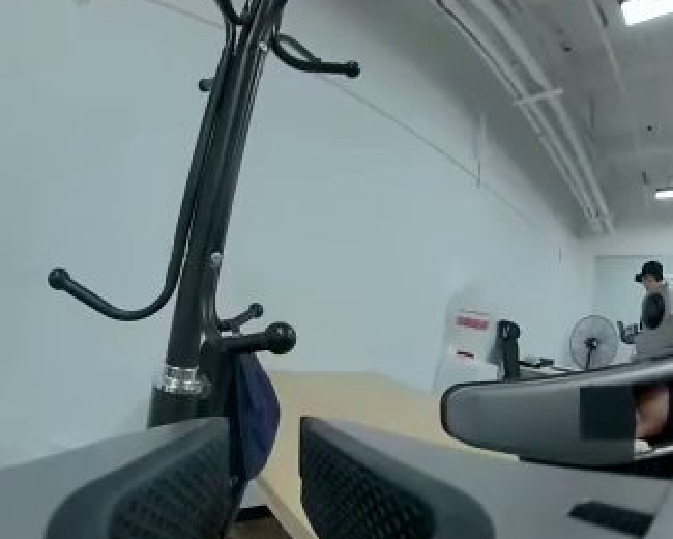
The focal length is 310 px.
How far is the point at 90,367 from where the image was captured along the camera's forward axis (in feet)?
2.753

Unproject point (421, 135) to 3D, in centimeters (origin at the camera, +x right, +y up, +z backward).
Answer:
(60.1, 90.2, -209.0)

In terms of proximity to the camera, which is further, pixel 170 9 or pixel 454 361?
pixel 454 361

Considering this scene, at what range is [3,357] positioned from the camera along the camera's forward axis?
643 mm

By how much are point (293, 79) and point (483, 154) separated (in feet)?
6.436

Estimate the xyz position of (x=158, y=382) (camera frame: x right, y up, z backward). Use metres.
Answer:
(-0.170, -0.113, -0.264)

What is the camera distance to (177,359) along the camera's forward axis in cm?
26.8

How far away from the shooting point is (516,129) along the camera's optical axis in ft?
10.600

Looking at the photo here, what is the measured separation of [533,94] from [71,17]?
3.197 metres

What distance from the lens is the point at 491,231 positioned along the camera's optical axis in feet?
9.024

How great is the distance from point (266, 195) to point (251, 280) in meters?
0.375

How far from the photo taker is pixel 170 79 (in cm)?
101.9

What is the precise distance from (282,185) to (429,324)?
136.2 centimetres

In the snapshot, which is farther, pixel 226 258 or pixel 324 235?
pixel 324 235

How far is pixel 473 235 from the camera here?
2.522m

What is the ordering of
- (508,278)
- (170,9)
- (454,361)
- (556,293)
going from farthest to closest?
(556,293), (508,278), (454,361), (170,9)

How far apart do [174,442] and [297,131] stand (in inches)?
60.14

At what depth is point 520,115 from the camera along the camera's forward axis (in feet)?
10.475

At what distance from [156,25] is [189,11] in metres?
0.189

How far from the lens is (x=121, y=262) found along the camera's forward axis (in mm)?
917

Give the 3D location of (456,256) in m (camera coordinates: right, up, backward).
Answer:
(0.892, 0.098, -2.345)

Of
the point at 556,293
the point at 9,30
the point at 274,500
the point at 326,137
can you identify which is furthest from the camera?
the point at 556,293

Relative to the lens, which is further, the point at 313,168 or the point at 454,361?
the point at 454,361
